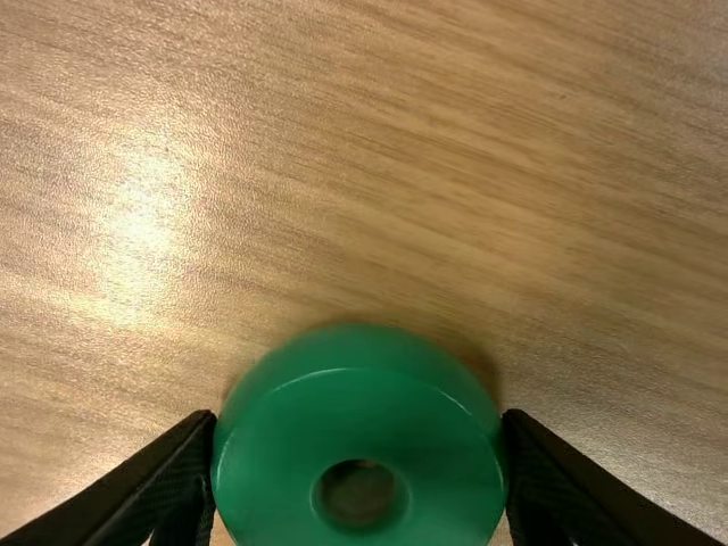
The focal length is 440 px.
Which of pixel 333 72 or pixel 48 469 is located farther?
pixel 48 469

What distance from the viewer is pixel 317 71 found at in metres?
0.081

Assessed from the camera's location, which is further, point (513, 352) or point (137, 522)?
point (513, 352)

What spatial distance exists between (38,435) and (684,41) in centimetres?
15.8

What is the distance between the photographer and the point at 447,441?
0.080 meters

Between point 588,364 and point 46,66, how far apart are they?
124 mm

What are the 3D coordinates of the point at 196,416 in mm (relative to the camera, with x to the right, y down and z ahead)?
(-32, 29, 88)

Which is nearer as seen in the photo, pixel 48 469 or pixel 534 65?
pixel 534 65

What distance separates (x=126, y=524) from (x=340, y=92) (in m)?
0.078

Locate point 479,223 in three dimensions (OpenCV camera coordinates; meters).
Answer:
(0.024, -0.010, 0.087)

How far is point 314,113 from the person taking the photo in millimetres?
83

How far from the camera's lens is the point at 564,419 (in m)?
0.098

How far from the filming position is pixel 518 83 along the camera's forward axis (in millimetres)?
80

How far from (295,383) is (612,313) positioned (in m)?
0.066

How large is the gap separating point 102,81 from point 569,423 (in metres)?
0.120

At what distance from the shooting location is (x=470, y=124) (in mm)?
83

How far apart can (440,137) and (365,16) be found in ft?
0.083

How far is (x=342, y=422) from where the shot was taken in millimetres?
80

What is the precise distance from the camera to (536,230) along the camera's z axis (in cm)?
8.7

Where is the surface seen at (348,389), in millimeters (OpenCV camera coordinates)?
(-1, 20, 78)

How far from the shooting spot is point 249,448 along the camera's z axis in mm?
81
